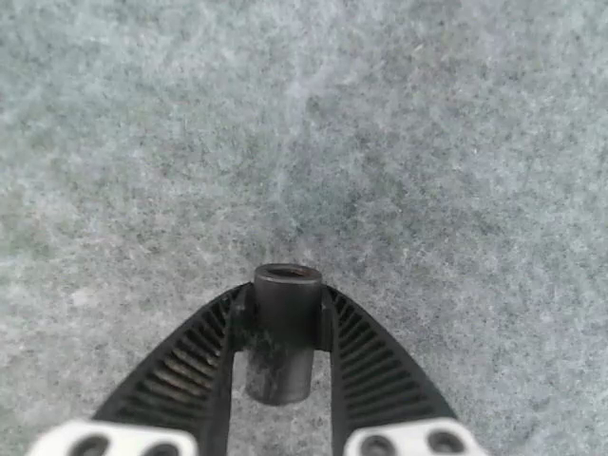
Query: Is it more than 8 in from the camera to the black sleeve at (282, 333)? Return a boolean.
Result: false
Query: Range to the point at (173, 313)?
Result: 5.6 in
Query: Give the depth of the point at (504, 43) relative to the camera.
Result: 6.0 in
